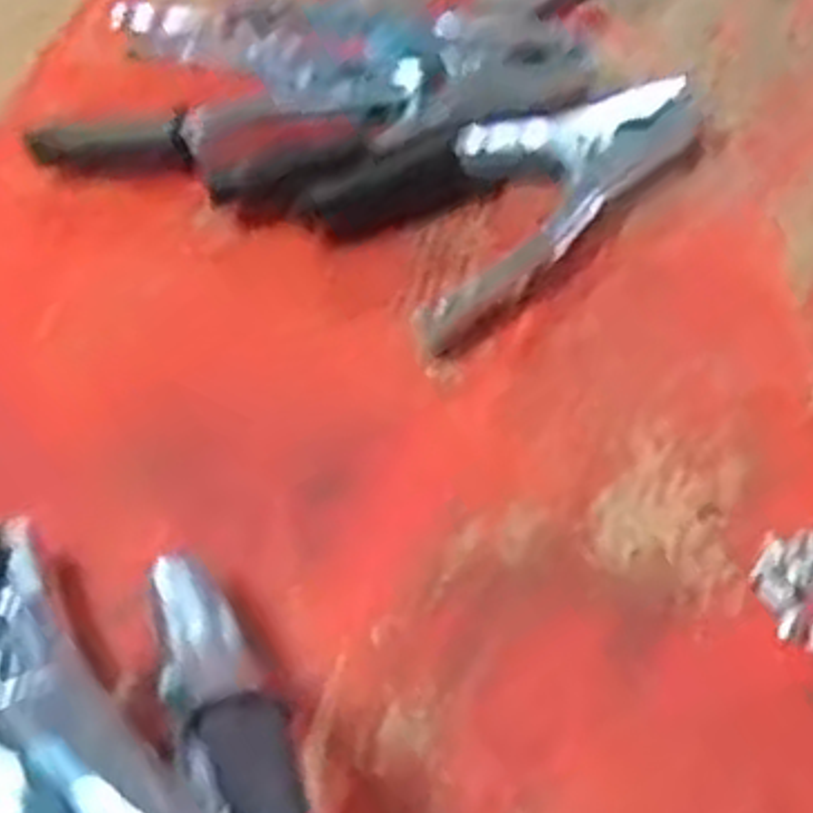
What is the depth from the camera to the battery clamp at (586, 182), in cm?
49.3
